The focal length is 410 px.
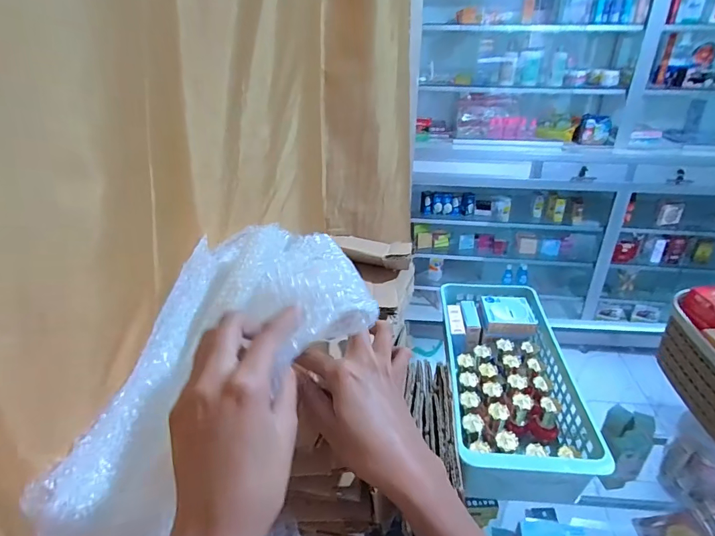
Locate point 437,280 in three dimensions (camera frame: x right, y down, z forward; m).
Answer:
(0.398, 0.062, 2.030)

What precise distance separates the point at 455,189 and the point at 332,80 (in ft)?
3.934

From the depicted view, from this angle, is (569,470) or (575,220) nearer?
(569,470)

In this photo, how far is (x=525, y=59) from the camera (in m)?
1.736

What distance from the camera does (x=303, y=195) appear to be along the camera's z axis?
2.649 ft

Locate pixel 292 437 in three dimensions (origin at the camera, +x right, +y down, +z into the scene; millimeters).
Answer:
(-40, 106, 258)

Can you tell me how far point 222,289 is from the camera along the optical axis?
527 mm

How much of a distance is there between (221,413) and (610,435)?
2.264ft

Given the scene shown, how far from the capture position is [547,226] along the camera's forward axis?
184.6 centimetres

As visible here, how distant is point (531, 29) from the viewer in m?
1.715

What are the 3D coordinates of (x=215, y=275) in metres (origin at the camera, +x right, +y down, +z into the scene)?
(-0.209, 0.010, 0.613)

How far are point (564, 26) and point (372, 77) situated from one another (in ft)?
4.517

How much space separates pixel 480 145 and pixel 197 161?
150.8 centimetres

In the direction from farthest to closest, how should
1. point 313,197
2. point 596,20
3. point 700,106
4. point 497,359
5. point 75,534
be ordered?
point 700,106, point 596,20, point 313,197, point 497,359, point 75,534

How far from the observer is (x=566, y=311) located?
80.74 inches

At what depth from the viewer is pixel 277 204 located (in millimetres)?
722

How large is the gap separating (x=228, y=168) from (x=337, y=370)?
0.389 m

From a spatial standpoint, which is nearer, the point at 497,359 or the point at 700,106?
the point at 497,359

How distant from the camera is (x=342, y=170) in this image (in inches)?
33.28

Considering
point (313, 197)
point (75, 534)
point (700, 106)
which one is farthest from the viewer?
point (700, 106)

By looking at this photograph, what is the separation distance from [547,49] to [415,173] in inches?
29.33

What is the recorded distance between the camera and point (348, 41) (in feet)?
2.367

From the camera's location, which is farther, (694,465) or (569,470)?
(694,465)
